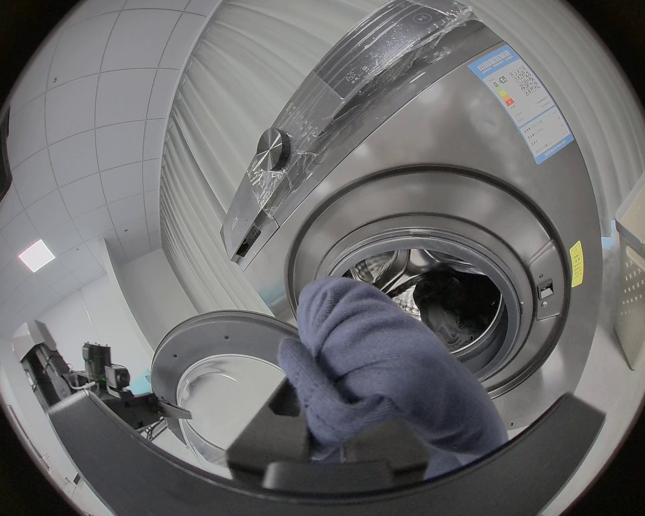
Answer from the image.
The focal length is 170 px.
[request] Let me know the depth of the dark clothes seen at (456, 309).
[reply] Roughly 36.4 cm.
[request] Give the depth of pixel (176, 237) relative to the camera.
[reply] Roughly 222.3 cm.
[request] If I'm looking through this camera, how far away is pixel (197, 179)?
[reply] Roughly 125.1 cm.
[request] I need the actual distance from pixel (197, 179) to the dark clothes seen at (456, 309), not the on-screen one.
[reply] Roughly 187.3 cm.
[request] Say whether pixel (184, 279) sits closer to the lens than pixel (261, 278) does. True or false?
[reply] False.
